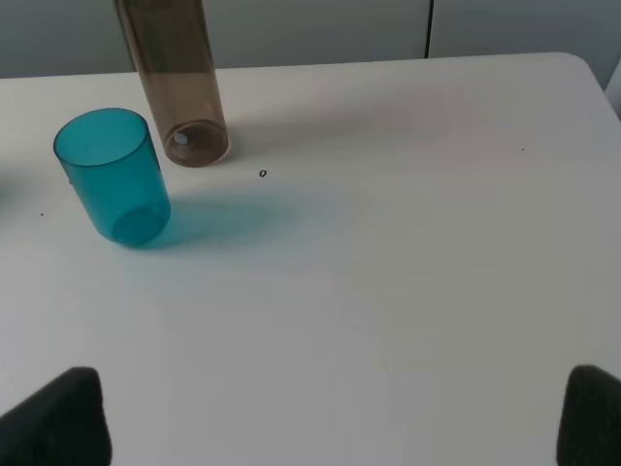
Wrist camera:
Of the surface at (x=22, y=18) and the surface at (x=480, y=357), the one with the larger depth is the surface at (x=22, y=18).
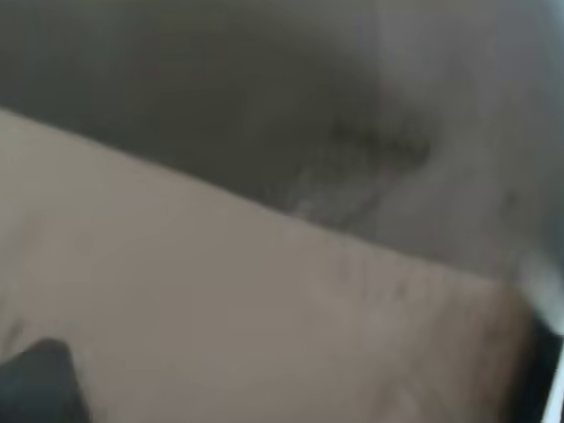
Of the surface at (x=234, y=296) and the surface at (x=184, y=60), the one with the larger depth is the surface at (x=184, y=60).
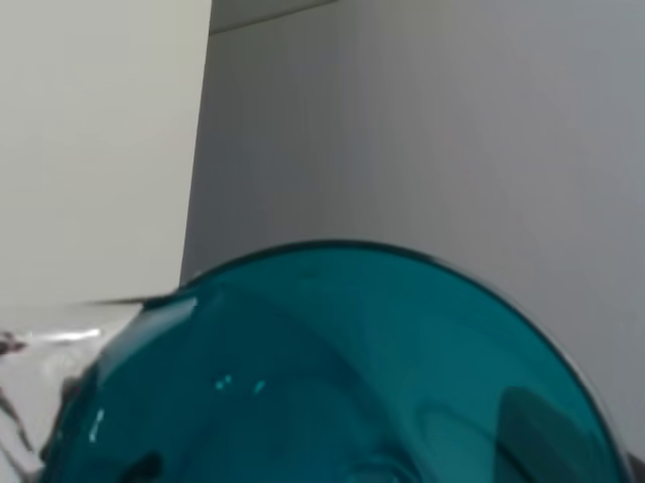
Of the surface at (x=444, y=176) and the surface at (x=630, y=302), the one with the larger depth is the surface at (x=444, y=176).
